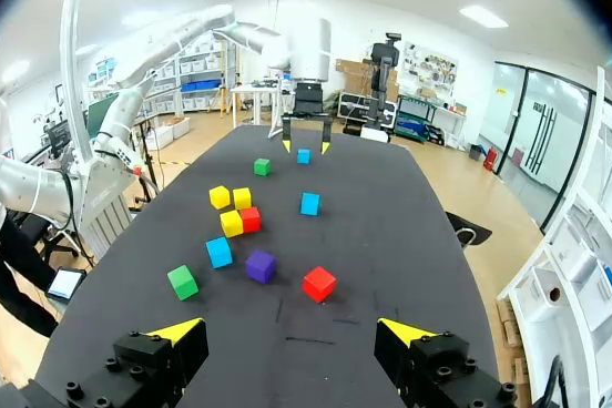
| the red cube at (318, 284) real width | 1.6 in. |
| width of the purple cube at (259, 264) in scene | 1.5 in. |
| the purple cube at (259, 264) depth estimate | 12.0 in. |
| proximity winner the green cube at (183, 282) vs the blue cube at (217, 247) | The green cube. |
